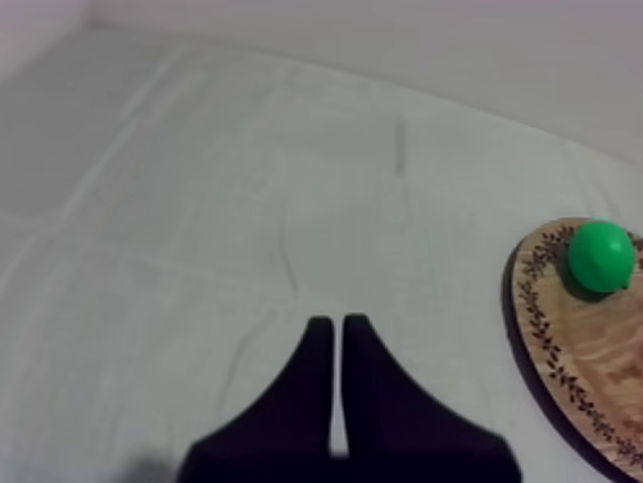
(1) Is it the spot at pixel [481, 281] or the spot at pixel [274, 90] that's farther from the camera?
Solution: The spot at pixel [274, 90]
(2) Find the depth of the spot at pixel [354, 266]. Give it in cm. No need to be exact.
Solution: 39cm
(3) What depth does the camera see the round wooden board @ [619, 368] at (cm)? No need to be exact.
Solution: 35cm
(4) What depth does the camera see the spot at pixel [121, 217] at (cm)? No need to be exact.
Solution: 38cm
